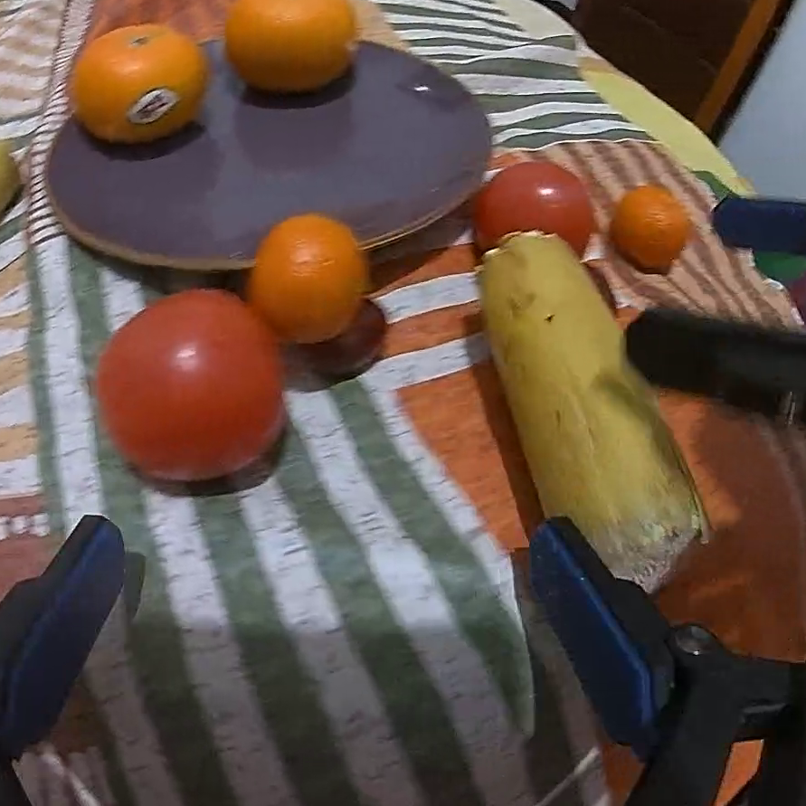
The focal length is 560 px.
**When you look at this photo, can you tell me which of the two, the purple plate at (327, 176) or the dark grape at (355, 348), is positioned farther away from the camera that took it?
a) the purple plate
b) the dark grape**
a) the purple plate

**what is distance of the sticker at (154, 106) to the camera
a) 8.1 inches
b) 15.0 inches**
a) 8.1 inches

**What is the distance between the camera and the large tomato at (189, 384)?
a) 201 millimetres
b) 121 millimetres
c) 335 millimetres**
b) 121 millimetres

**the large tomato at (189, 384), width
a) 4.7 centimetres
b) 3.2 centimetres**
a) 4.7 centimetres

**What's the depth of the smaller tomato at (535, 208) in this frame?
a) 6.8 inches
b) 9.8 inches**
a) 6.8 inches

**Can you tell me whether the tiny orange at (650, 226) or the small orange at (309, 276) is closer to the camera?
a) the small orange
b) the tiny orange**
a) the small orange

